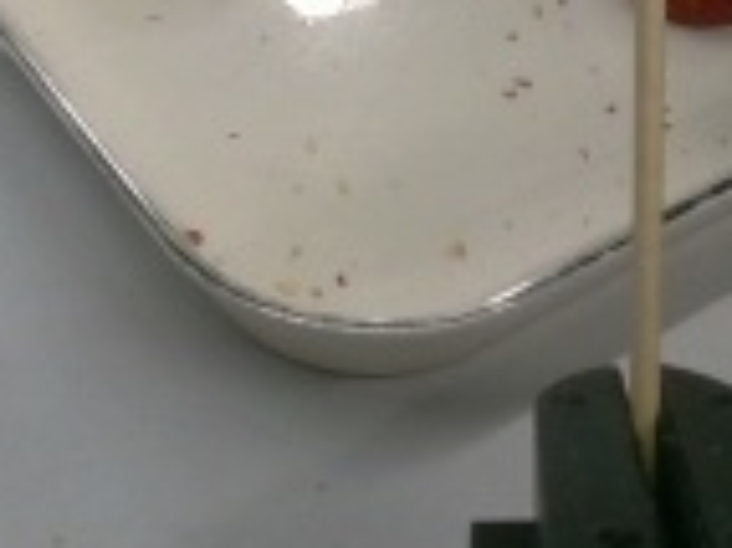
What is the distance between the surface at 493,28 and the surface at 202,125, measured point to point? Use a full sentence.
=> The segment joining the surface at 493,28 and the surface at 202,125 has a length of 2.1 in.
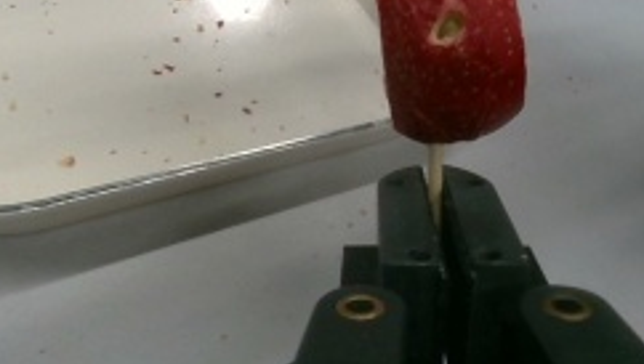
What is the distance between the surface at 59,360 and the red fruit chunk at pixel 451,35, measured point to point? Use a full sentence.
=> The segment joining the surface at 59,360 and the red fruit chunk at pixel 451,35 has a length of 3.5 in.
